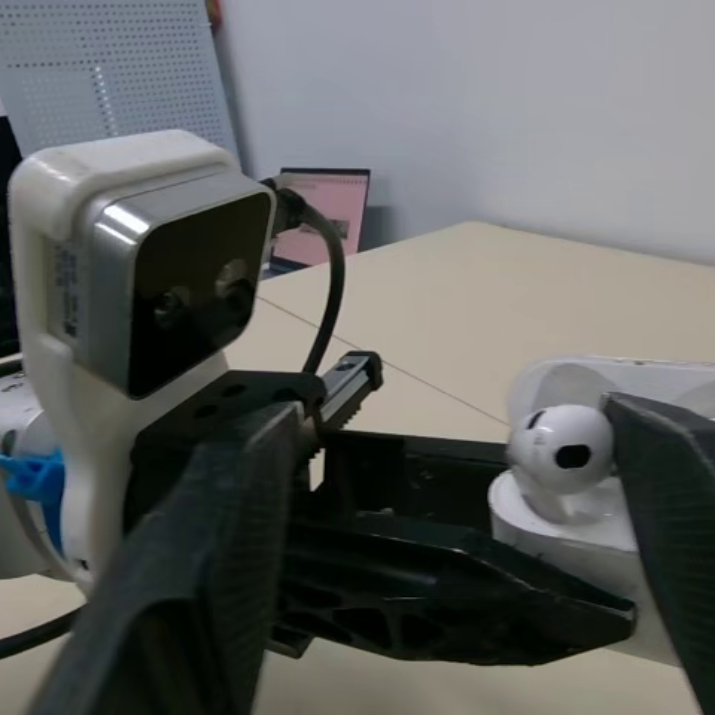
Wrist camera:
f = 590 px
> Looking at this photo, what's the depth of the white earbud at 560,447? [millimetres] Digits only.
97
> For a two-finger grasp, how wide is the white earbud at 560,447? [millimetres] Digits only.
19
